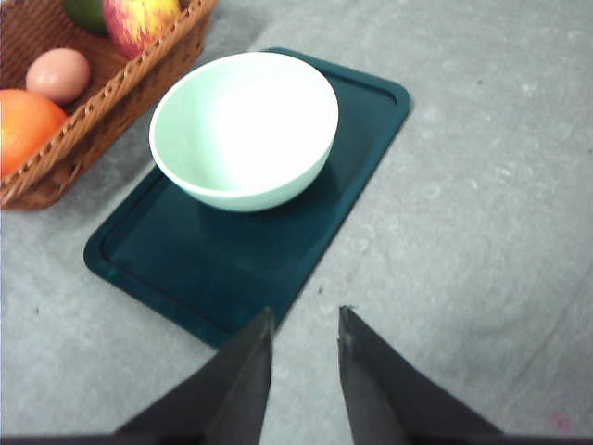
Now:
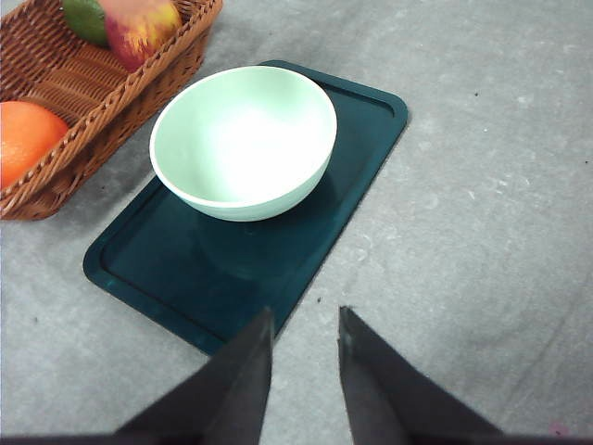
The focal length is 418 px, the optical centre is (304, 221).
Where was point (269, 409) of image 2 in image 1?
[270, 400]
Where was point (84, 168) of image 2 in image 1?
[84, 157]
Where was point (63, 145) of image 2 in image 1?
[62, 133]
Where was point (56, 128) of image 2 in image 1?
[54, 117]
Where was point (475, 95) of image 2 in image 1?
[479, 82]
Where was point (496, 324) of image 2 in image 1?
[498, 315]
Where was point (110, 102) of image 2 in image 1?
[109, 90]
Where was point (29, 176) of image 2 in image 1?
[28, 165]
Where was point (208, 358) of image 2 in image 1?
[209, 349]
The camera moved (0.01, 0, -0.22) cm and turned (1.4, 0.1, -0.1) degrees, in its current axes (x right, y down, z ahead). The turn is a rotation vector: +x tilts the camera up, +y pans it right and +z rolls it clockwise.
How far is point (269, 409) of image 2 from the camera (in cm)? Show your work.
In image 1: (270, 400)
Lens distortion: small
Corrected for the turn = (270, 400) rotated by (-1.4, -0.1, 0.1) degrees = (269, 412)
Parallax in y = 412 - 409 = 3 px, too small to triangulate
Depth by eye ≈ 25.9 cm
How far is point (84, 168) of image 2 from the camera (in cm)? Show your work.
In image 1: (84, 157)
Lens distortion: small
Corrected for the turn = (84, 157) rotated by (-1.4, -0.1, 0.1) degrees = (84, 167)
Parallax in y = 167 - 168 = -1 px, too small to triangulate
Depth by eye ≈ 35.4 cm
